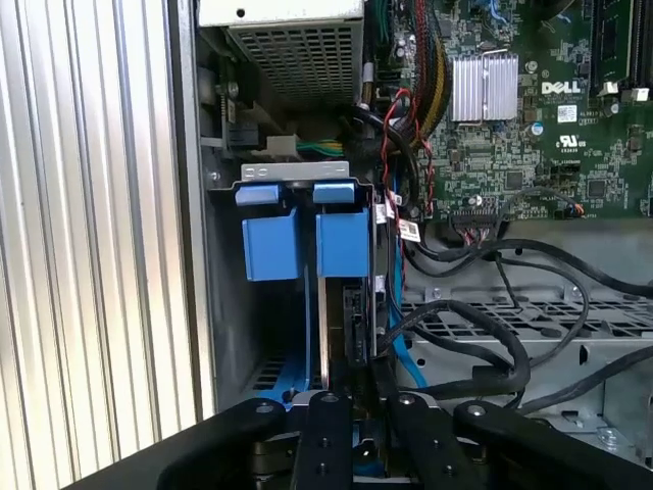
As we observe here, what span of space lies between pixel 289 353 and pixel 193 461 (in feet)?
0.60

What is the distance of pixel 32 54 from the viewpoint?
1.048ft

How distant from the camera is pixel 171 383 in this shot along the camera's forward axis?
0.34m

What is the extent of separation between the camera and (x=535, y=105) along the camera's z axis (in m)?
0.28

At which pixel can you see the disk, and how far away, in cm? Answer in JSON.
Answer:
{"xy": [322, 328], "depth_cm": 17.6}

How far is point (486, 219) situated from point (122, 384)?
1.067ft

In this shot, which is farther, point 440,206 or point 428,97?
point 440,206

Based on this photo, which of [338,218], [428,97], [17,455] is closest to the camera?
[338,218]

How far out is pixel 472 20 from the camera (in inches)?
10.91

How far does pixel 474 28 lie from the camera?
0.911ft

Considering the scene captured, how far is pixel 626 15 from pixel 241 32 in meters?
0.25

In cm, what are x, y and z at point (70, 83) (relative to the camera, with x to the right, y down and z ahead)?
(-20.4, -13.4, 32.0)

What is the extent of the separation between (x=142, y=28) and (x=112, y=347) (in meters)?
0.26

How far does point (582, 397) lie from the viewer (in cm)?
22.2

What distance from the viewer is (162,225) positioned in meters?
0.33

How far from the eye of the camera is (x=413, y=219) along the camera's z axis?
29.7 cm

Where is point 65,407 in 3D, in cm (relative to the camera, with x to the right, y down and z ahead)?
(-22.7, 13.8, 34.9)

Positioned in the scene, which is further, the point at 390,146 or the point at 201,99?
the point at 390,146
